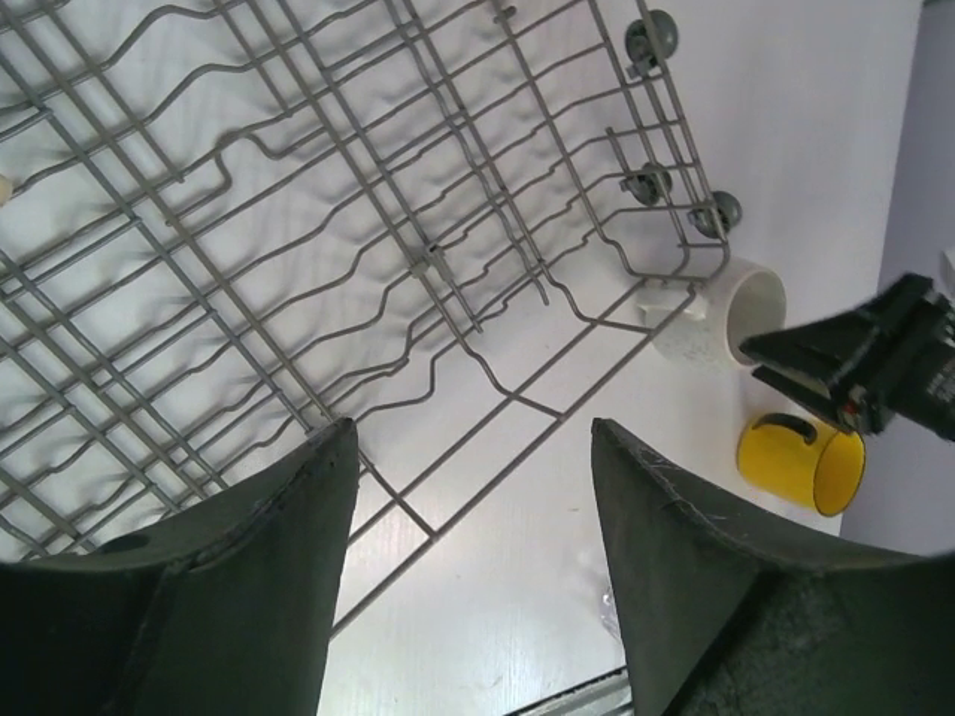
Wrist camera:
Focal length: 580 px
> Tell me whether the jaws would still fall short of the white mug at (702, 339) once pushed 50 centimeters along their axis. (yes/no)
no
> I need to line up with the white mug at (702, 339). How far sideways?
right: 16.9 centimeters
